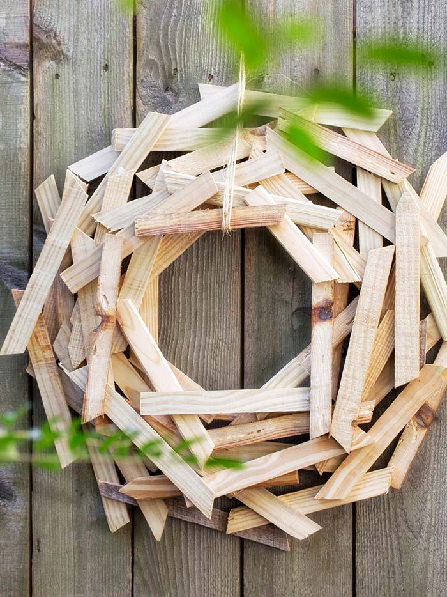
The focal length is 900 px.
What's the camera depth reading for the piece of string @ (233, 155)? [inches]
35.3
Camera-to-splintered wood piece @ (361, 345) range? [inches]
35.6
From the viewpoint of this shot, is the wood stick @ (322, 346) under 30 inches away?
nope
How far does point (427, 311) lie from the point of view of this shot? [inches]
37.7
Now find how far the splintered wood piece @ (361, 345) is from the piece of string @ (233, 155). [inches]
9.0
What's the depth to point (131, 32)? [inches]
38.8
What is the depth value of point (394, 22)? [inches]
38.4
